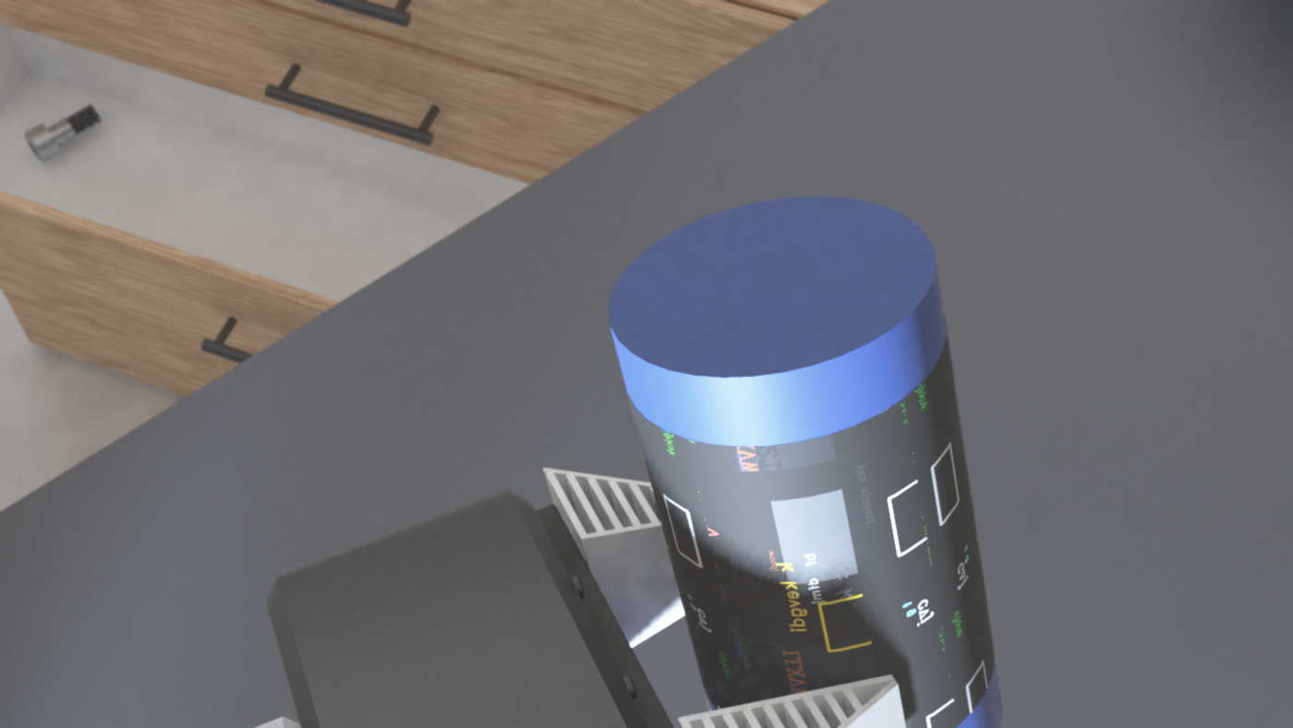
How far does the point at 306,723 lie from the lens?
0.38 metres

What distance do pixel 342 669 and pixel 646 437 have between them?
0.08 m

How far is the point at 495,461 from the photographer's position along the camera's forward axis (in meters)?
0.83

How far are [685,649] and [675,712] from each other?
0.089 feet

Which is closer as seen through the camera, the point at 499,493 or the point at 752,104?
the point at 499,493

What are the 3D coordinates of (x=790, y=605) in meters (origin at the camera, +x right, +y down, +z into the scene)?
(0.027, 0.045, 0.366)

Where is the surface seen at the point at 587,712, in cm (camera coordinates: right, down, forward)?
(-1.1, 6.5, 36.4)

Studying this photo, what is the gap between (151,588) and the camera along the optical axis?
31.67 inches

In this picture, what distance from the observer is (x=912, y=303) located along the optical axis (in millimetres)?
346

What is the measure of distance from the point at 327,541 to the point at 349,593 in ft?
1.35

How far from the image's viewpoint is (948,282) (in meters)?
0.88

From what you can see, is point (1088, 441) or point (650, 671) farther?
point (1088, 441)

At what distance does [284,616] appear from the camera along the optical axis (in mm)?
408

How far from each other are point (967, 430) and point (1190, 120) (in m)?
0.21

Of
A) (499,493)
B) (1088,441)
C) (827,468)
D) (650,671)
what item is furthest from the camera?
(1088,441)

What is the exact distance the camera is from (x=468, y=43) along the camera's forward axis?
145.2 cm

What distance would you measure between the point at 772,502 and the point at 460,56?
116.9 cm

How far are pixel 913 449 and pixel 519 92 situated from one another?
45.35 inches

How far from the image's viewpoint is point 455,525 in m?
0.42

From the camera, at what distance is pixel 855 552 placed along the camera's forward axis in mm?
359

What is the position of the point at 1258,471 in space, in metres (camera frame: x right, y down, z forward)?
(0.255, 0.045, 0.818)

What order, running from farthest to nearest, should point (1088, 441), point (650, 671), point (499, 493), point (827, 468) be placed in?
point (1088, 441)
point (650, 671)
point (499, 493)
point (827, 468)

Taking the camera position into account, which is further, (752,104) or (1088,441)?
(752,104)
